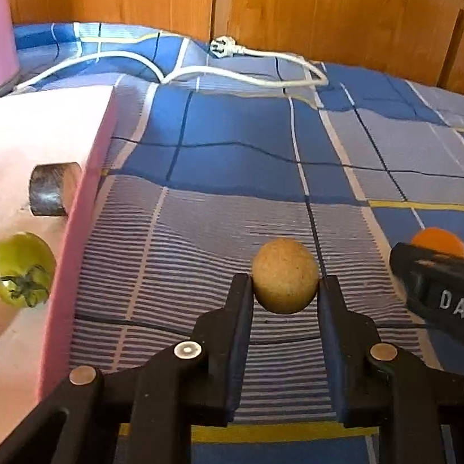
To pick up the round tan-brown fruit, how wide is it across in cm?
2.3 cm
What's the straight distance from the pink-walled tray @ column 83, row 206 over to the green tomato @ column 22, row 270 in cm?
5.2 cm
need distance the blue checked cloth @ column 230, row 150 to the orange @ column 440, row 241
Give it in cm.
16.4 cm
